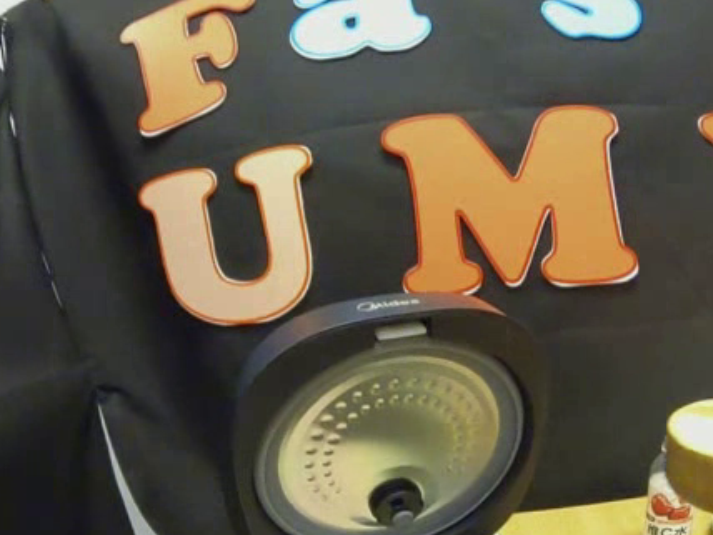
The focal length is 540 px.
Find the depth of the point at (32, 454). (in centimetres) Round it. Answer: 74 cm
Q: distance between the point at (32, 454) and the point at (498, 224) in centimetres? Round it. Answer: 88 cm
Estimate how far from the lens the point at (605, 179) is. (in centimetres) Round it. Answer: 73 cm
Estimate how far from the lens the point at (267, 122) is. (in centimetres) Round it. Answer: 85 cm
